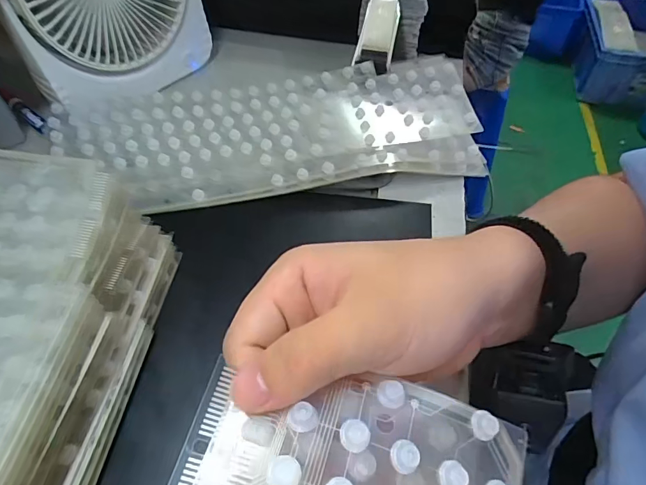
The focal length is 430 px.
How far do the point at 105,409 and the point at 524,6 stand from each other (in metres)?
1.311

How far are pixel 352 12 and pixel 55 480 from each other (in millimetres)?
541

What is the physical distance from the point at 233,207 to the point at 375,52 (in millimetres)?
224

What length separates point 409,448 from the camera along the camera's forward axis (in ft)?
0.487

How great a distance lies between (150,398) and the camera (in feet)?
0.946

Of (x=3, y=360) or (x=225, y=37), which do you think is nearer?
(x=3, y=360)

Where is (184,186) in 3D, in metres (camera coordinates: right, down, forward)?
(-0.126, -0.051, 0.392)

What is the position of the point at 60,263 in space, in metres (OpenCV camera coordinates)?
(-0.153, 0.012, 0.252)

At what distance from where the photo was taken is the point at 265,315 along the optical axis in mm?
170

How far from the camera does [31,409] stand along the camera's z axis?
21.4 cm

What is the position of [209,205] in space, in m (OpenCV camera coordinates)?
(-0.103, -0.034, 0.390)

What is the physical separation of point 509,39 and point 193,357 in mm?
1222

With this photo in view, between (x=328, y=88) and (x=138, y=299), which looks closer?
(x=138, y=299)

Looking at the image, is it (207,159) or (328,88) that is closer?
(207,159)

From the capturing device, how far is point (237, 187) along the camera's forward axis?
391 millimetres

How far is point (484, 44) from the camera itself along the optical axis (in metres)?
1.171

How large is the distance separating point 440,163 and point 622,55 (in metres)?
2.299

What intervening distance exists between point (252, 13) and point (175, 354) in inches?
18.35

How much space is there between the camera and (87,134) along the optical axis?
409 millimetres

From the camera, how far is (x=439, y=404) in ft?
0.532

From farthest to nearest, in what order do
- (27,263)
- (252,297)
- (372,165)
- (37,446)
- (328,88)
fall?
(328,88) > (372,165) > (27,263) > (37,446) > (252,297)

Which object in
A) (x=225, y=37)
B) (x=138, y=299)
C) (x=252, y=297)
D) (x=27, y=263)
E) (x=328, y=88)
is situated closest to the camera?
(x=252, y=297)

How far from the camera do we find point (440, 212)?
39.1cm
